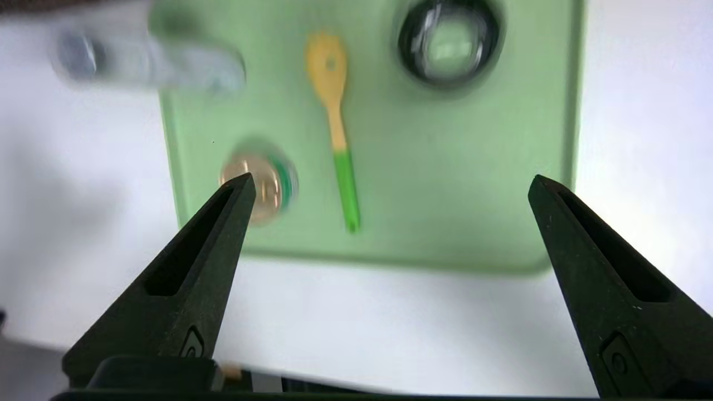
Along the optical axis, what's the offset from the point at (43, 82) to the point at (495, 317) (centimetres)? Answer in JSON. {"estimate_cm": -11.4}
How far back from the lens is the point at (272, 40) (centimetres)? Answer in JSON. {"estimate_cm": 32.9}
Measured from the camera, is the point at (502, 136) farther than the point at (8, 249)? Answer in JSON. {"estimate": false}
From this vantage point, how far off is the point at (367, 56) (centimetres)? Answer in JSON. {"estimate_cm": 30.5}
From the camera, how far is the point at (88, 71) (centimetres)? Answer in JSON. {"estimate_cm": 22.2}
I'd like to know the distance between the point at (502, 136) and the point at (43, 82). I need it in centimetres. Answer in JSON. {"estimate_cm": 52.5}
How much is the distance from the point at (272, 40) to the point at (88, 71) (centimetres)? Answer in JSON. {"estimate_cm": 15.4}
